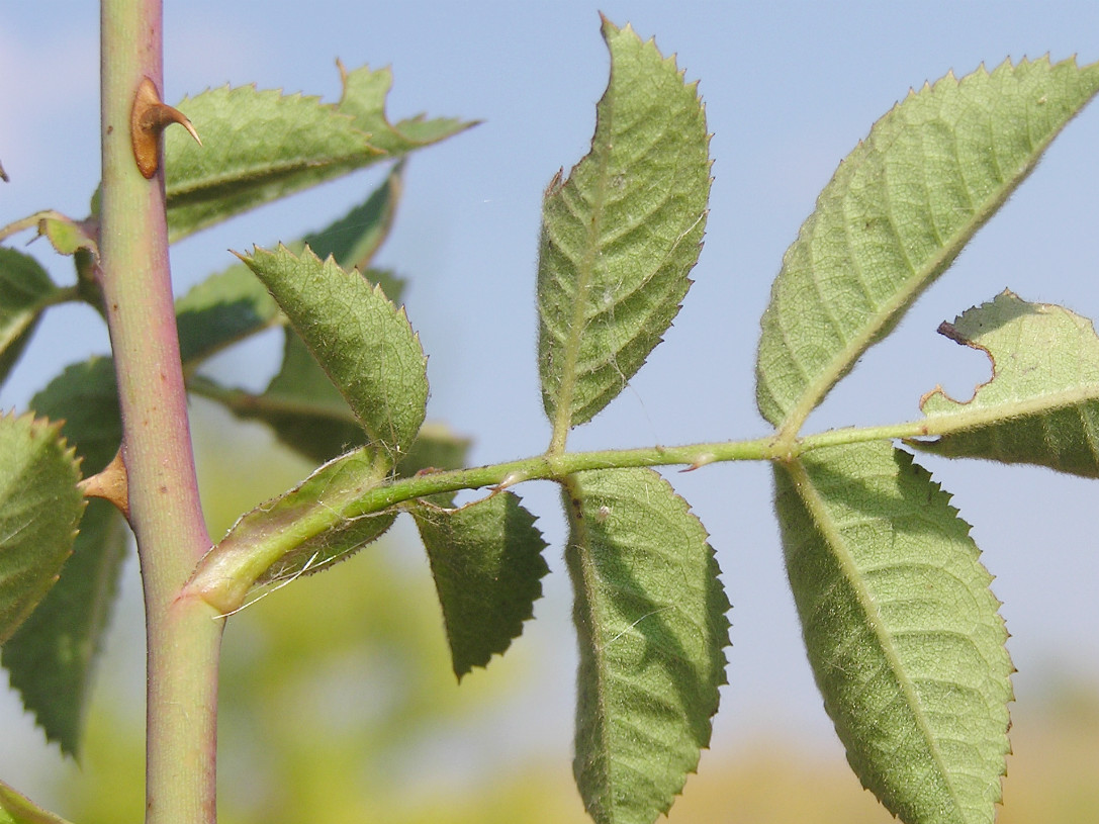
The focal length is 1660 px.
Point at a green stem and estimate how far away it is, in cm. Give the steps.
Location: (385, 496)
Endpoints: (196, 569), (921, 423)
Size in pixels = √((921 − 196)² + (569 − 423)²) = 740 px
Physical size ≈ 4.3 cm
Distance = focal length × physical size / size in pixels = 1660 × 4.3 / 740 = 9.6 cm
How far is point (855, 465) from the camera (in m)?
0.102
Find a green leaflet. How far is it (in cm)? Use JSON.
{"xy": [902, 635], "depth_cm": 10.1}
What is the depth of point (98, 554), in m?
0.134
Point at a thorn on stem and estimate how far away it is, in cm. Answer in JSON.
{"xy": [153, 126], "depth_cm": 10.0}
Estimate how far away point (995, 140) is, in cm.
10.1
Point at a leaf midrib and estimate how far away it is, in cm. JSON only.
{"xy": [876, 628], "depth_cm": 10.1}
